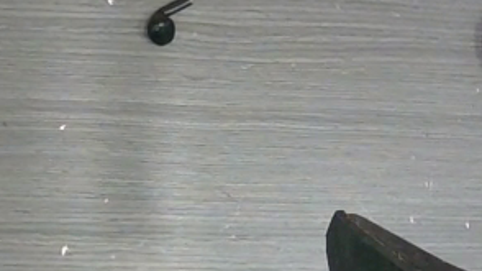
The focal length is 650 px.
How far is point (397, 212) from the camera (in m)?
0.364
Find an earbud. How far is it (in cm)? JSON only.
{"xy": [159, 25], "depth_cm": 34.3}
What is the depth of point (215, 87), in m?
0.354
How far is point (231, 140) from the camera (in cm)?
35.4
